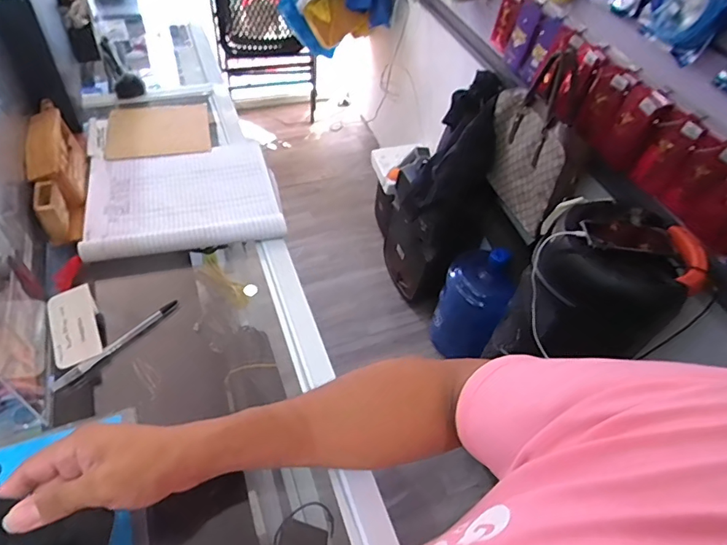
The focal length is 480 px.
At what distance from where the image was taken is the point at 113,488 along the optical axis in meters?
0.334

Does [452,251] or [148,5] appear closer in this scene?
[452,251]

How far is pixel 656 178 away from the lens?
3.355 ft

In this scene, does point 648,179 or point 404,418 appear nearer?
point 404,418

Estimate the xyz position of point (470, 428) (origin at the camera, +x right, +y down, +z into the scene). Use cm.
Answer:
(8.7, 12.8, 39.5)

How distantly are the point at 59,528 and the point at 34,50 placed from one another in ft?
1.941

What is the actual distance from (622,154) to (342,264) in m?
1.196

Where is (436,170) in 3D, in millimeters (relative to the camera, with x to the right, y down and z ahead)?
(216, -302, 1426)

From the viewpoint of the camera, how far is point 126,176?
65.8 centimetres

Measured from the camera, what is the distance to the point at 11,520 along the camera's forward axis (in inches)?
12.64

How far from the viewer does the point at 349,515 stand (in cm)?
42.7

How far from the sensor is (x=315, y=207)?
87.03 inches

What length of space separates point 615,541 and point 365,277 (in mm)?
1772

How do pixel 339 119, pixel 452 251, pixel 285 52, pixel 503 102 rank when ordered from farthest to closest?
pixel 339 119 > pixel 285 52 > pixel 452 251 > pixel 503 102

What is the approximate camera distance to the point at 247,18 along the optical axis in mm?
2046

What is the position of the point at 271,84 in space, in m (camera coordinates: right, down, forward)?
(-0.464, -0.939, 2.351)

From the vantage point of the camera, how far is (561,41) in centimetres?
118.4

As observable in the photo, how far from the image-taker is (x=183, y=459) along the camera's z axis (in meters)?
0.361

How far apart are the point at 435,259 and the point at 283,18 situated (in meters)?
1.261

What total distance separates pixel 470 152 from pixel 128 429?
4.005ft

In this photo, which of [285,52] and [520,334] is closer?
[520,334]

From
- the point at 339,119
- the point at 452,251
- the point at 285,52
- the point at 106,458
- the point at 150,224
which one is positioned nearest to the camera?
the point at 106,458

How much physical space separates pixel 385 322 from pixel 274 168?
3.378ft
